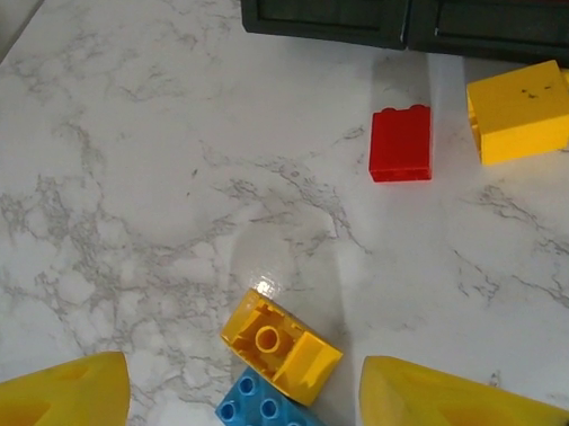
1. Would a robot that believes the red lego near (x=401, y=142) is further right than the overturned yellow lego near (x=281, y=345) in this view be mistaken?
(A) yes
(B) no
(B) no
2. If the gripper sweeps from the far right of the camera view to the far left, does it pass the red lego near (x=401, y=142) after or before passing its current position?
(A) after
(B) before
(B) before
